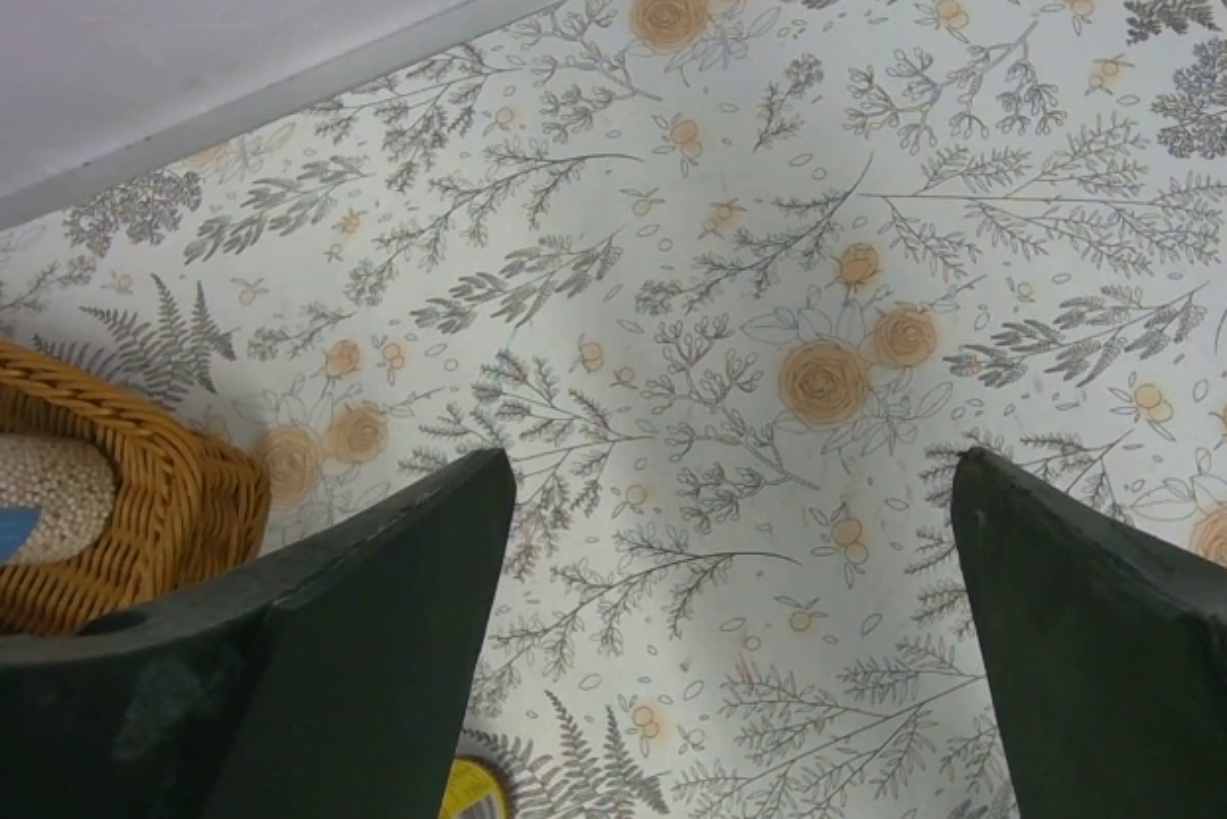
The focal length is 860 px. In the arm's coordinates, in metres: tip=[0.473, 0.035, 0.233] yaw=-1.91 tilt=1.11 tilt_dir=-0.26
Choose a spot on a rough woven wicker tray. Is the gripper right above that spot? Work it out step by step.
Rough woven wicker tray: pixel (192, 502)
Where the gripper would land: (810, 524)
Gap right in the picture ≈ -0.247 m
Gap up in the picture ≈ 0.007 m
Picture right, in the arm's axes = (cos(yaw), sin(yaw)) = (cos(-1.91), sin(-1.91)) = (-0.333, -0.943)
Picture up, in the arm's axes = (-sin(yaw), cos(yaw)) = (0.943, -0.333)
Move = gap right × picture right + gap up × picture up = -0.247 × (-0.333, -0.943) + 0.007 × (0.943, -0.333) = (0.089, 0.231) m
Goal = tip + move = (0.473, 0.035) + (0.089, 0.231) = (0.562, 0.266) m
Distance to move = √(0.089² + 0.231²) = 0.248 m
Lined up (within 0.02 m)? 0.248 ≥ 0.02, so no
